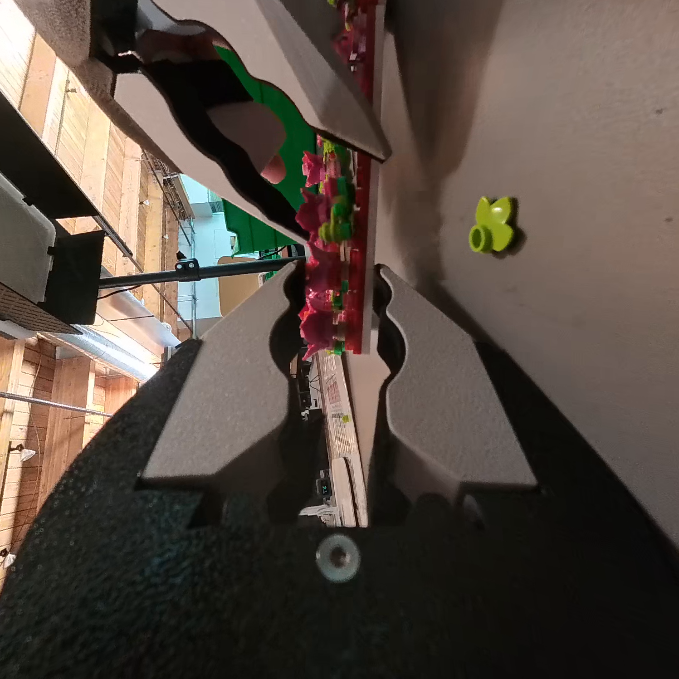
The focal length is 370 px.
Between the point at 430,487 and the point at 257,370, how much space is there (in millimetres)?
44

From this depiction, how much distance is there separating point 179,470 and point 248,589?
0.082ft

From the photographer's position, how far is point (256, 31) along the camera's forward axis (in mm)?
100

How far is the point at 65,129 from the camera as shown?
4.640m

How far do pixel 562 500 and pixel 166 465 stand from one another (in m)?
0.068

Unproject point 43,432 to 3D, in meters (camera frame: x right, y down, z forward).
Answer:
(-3.194, 0.971, 4.001)

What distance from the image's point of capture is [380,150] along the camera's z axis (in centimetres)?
11.6

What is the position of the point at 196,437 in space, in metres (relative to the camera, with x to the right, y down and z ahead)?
(-0.028, 0.018, 0.072)

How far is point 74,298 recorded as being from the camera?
561 mm

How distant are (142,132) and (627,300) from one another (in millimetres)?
181

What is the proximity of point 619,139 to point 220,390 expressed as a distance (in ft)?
0.282

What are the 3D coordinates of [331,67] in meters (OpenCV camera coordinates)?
(-0.003, -0.084, 0.104)

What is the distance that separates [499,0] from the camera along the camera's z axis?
7.5cm

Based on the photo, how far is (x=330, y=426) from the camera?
513 mm

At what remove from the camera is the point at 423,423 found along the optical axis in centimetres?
7.5

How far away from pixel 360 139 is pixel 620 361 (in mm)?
95

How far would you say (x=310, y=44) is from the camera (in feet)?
0.328

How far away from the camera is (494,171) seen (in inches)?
3.43
